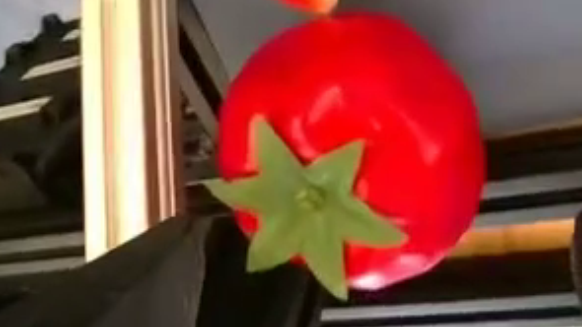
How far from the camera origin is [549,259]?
0.227m

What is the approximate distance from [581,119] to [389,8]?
0.068 meters

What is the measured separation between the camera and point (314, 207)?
149mm

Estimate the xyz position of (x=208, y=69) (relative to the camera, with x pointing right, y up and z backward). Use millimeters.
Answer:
(-27, 31, -216)

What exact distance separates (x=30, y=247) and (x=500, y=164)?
0.640ft

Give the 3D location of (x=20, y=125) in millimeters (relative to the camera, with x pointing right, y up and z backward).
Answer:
(-130, 19, -320)

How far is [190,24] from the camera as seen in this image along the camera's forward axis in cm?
20.5

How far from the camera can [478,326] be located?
0.241m

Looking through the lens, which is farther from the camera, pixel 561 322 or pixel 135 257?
pixel 561 322

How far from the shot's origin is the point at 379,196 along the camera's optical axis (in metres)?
0.146

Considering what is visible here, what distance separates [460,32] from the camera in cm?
18.2

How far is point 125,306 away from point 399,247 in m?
0.085

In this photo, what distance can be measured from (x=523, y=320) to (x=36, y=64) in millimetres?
294

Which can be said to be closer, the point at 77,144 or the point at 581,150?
the point at 581,150

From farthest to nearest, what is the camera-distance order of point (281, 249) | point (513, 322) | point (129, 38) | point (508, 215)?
point (513, 322) → point (508, 215) → point (129, 38) → point (281, 249)

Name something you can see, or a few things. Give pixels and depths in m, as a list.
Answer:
- red tomato-like fruit (362,150): 0.143 m

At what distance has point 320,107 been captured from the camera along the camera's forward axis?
0.147 metres

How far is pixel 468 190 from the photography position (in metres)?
0.156
